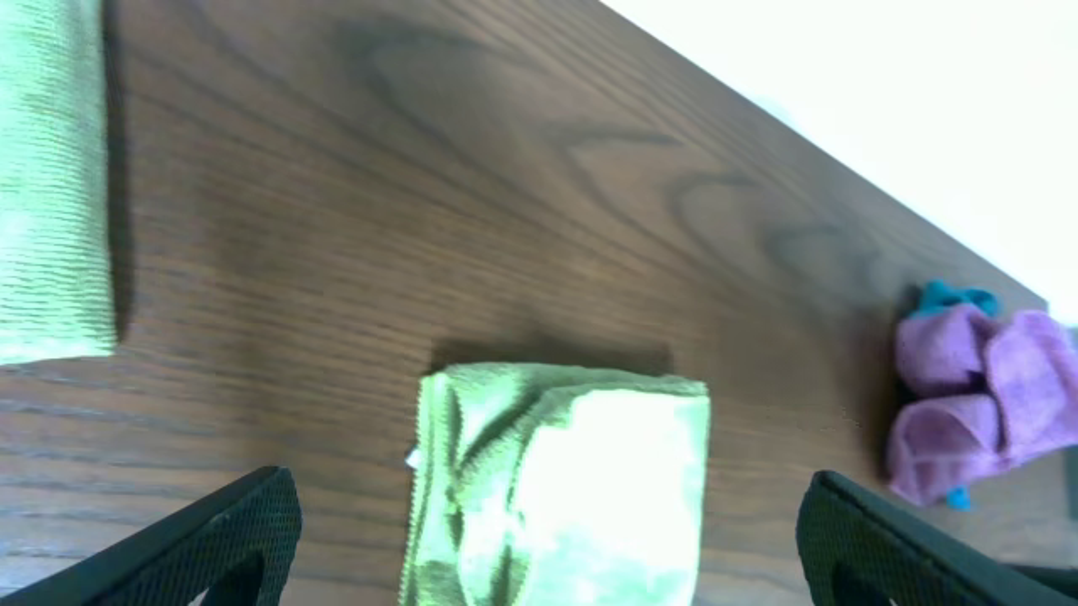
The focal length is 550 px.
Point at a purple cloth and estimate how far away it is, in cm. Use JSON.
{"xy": [989, 369], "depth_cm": 45.5}
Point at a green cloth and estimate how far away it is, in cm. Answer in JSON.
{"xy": [560, 495], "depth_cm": 23.4}
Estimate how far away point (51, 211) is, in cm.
15.2
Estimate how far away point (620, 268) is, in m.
0.316
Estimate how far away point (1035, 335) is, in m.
0.468
